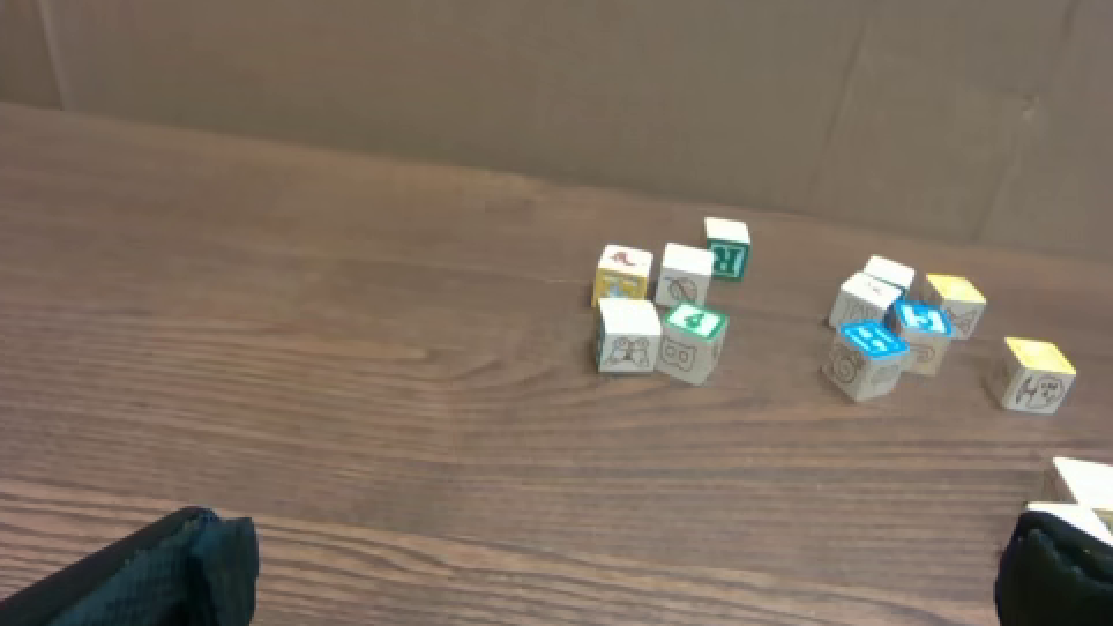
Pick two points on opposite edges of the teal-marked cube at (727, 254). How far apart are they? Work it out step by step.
True size: about 3.9 cm
Edge pixels: (727, 220), (727, 278)
Size in pixels = 278 - 220 = 58 px
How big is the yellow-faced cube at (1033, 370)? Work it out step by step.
True size: about 4.2 cm
Edge pixels: (1015, 410), (1047, 343)
Size in pixels = sqrt((1047 - 1015)^2 + (410 - 343)^2) = 74 px
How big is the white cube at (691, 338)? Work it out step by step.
True size: about 4.0 cm
Edge pixels: (681, 379), (699, 307)
Size in pixels = sqrt((699 - 681)^2 + (379 - 307)^2) = 74 px
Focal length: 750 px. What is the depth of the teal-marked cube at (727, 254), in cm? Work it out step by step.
Depth = focal length * true size / size in pixels = 750 * 3.9 / 58 = 50.4 cm
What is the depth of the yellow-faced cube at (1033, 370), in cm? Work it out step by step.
Depth = focal length * true size / size in pixels = 750 * 4.2 / 74 = 42.6 cm
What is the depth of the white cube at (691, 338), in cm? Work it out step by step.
Depth = focal length * true size / size in pixels = 750 * 4.0 / 74 = 40.5 cm
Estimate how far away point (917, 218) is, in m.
0.63
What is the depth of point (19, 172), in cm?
50.8
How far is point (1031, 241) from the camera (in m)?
0.63
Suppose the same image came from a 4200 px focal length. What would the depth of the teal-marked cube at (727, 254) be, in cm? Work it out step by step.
Depth = focal length * true size / size in pixels = 4200 * 3.9 / 58 = 282.4 cm
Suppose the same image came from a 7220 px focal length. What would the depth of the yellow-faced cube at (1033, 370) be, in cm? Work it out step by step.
Depth = focal length * true size / size in pixels = 7220 * 4.2 / 74 = 409.8 cm
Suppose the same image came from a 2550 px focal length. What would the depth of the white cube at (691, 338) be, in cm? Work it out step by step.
Depth = focal length * true size / size in pixels = 2550 * 4.0 / 74 = 137.8 cm
